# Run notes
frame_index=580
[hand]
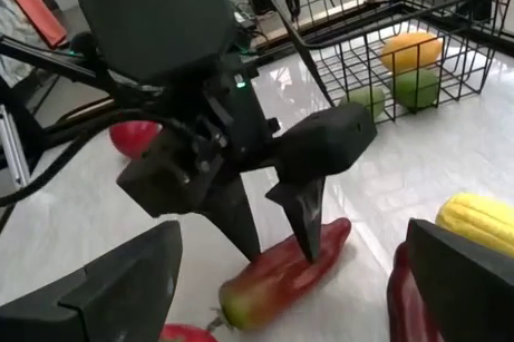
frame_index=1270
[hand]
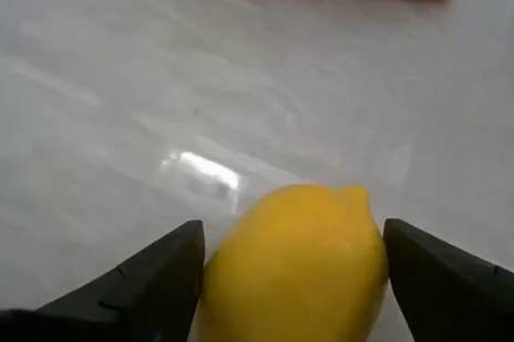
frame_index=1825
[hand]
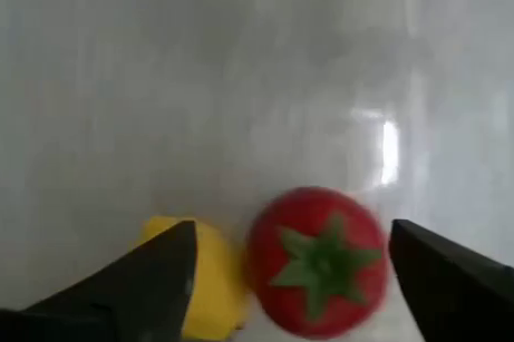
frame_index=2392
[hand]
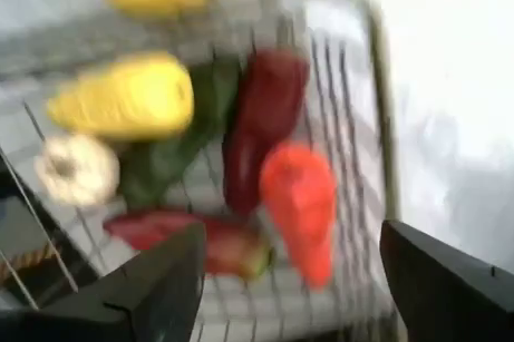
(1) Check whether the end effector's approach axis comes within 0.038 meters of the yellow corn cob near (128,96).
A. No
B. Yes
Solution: A. No
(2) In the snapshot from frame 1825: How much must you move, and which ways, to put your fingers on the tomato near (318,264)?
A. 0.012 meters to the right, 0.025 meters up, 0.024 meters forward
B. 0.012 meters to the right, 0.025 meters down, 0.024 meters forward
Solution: B. 0.012 meters to the right, 0.025 meters down, 0.024 meters forward
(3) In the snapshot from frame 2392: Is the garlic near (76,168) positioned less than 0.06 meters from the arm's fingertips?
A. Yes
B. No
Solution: B. No
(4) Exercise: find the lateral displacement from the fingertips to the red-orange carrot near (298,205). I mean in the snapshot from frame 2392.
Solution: 0.010 meters to the right
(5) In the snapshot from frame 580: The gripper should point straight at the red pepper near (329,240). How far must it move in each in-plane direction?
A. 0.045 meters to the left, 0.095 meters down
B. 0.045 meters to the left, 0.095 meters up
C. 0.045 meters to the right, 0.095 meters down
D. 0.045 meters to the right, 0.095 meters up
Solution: C. 0.045 meters to the right, 0.095 meters down
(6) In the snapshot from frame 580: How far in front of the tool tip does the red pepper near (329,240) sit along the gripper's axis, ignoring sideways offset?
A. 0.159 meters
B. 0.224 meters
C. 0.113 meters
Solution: A. 0.159 meters
